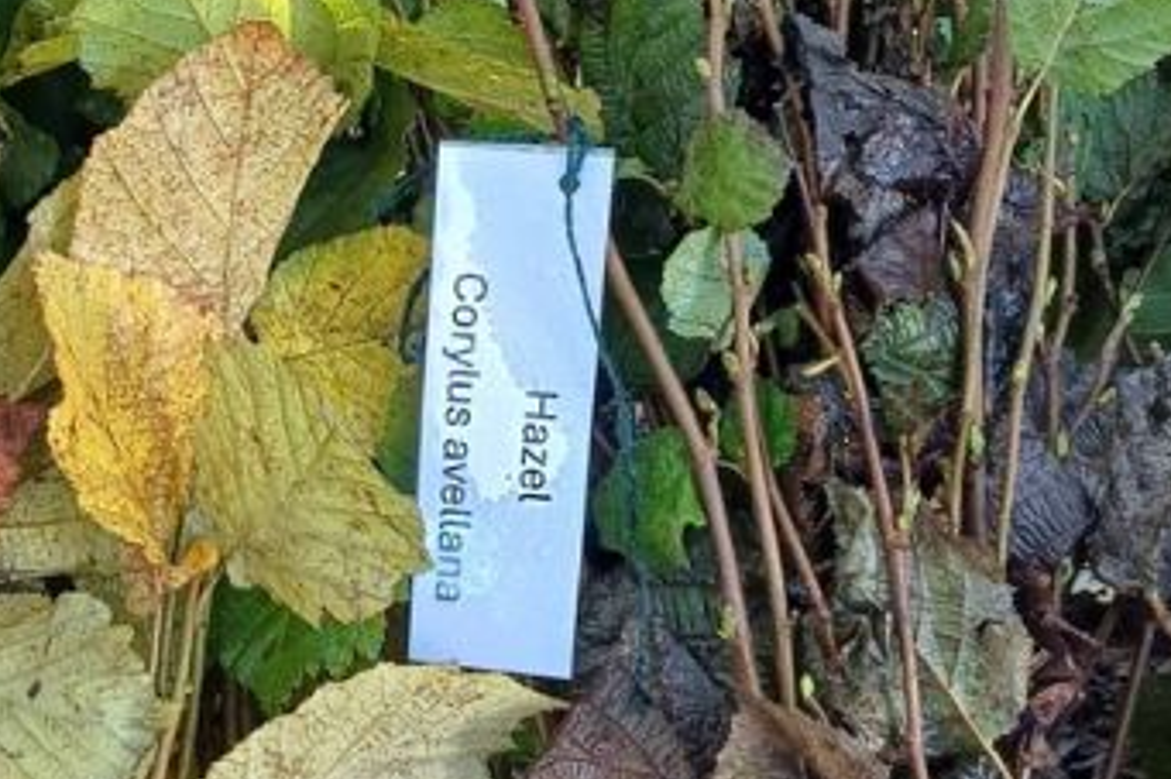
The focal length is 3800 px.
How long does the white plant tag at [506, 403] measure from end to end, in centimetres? 13.3 cm
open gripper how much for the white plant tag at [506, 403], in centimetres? 4.2 cm
